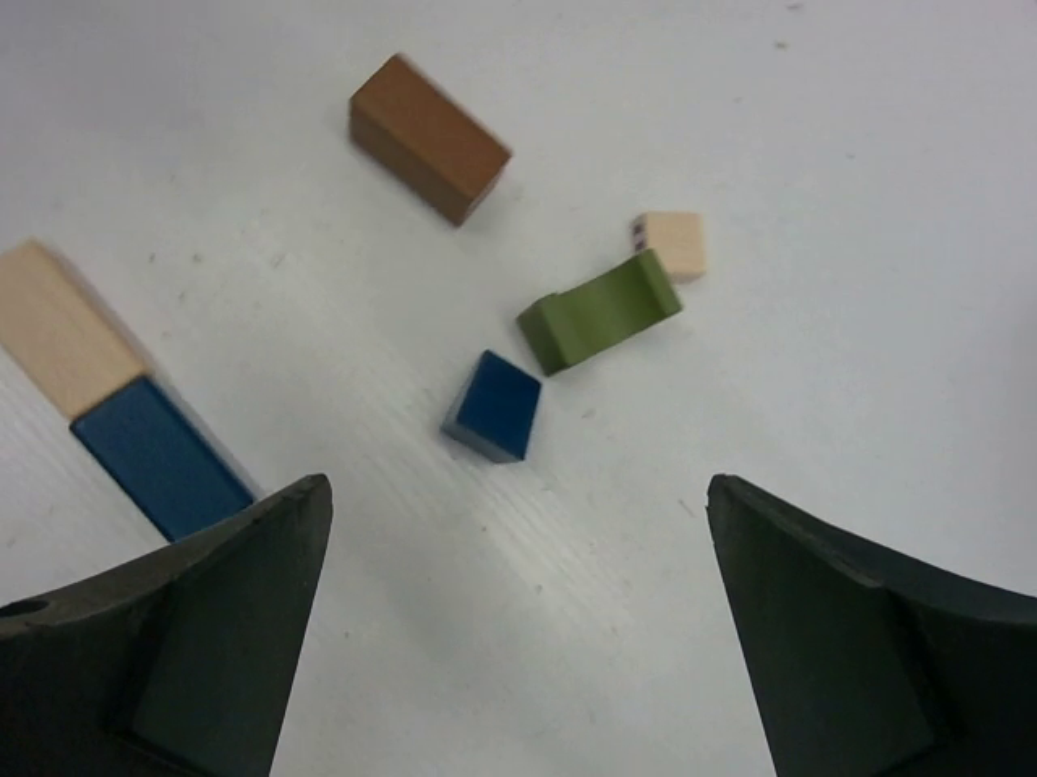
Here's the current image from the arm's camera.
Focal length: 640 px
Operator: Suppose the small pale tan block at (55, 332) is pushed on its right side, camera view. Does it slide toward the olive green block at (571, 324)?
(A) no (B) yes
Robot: A
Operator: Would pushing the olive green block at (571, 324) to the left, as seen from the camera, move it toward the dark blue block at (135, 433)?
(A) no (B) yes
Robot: B
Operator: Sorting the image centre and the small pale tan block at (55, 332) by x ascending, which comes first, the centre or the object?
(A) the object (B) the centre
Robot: A
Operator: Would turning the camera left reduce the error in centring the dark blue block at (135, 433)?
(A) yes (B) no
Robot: A
